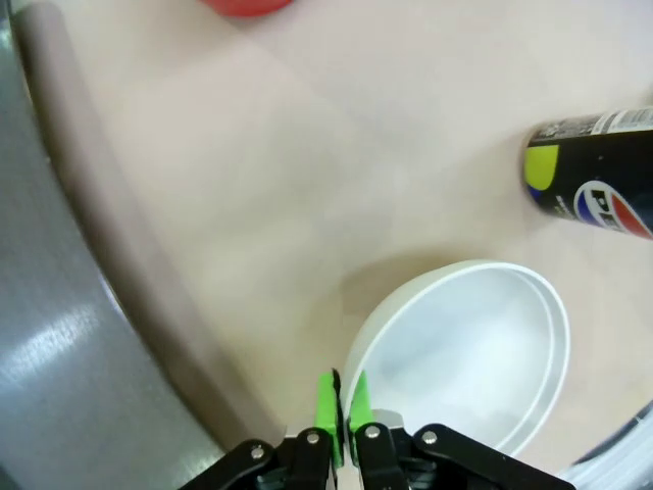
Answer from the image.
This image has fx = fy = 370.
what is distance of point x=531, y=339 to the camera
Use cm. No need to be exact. 15 centimetres
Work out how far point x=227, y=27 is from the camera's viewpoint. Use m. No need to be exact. 0.15 metres
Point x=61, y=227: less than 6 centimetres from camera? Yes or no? No
